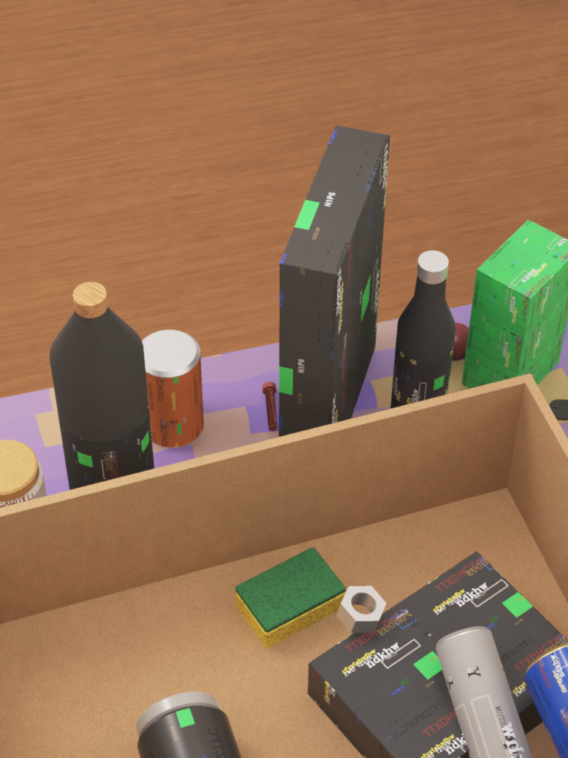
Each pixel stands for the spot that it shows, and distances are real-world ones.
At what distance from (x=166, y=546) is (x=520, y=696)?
1.210 feet

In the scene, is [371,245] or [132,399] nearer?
[132,399]

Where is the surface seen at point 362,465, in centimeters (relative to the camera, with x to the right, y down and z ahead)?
(7.7, 8.5, 160.3)

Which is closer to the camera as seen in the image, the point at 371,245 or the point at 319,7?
the point at 371,245

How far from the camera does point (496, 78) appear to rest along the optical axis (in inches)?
130.95

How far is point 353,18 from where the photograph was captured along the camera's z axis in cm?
345.6

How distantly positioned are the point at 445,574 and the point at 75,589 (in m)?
0.360

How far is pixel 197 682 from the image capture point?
1.559m

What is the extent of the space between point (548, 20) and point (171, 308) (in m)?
1.133

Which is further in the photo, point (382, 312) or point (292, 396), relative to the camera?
point (382, 312)

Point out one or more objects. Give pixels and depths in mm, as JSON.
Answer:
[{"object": "box", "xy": [333, 283], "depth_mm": 1497}, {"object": "bolt", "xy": [271, 407], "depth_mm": 1774}]

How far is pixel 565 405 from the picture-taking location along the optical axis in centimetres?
179.0

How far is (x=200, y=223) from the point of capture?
119.62 inches

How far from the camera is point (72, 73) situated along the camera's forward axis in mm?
3329

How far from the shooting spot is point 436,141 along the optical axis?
319.7cm

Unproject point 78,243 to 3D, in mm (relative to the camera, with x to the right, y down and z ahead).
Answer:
(-378, -249, 3003)

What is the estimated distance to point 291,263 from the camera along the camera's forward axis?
4.906ft

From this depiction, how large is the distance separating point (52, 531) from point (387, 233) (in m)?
1.610
